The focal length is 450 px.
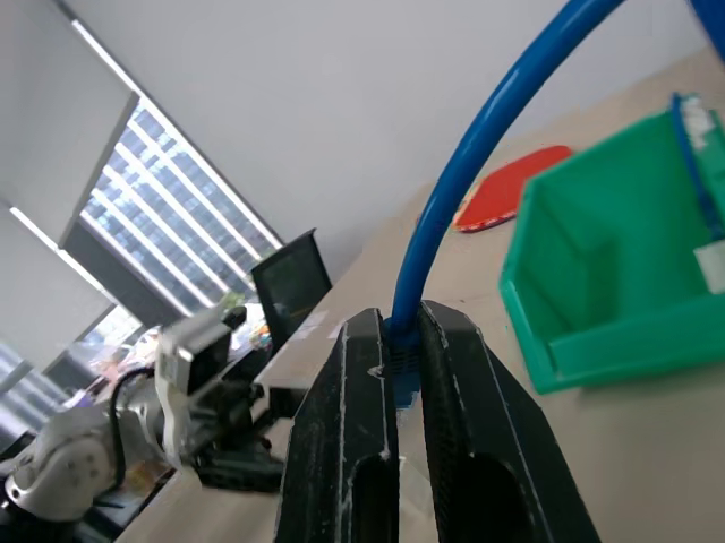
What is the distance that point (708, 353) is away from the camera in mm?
196

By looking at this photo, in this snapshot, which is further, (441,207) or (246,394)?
(246,394)

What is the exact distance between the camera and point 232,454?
0.278 meters

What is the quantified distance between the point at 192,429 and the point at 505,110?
0.273 meters

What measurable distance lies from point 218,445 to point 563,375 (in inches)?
8.31

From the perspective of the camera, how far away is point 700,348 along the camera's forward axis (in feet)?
0.647

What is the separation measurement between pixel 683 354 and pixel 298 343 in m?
0.533

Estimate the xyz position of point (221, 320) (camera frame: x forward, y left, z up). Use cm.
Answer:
(29.4, 8.9, -3.3)

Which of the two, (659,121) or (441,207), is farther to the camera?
(659,121)

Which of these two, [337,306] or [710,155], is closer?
[710,155]

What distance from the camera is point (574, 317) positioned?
28.4 centimetres

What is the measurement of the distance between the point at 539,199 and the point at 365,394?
0.992 ft

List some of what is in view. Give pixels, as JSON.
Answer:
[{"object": "cable", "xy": [487, 135]}]

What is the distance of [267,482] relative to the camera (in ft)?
0.860

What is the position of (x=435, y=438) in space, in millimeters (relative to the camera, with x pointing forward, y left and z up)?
(67, -12, -25)

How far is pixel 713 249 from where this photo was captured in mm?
207

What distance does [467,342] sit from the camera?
76 millimetres

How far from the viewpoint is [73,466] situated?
30.7cm
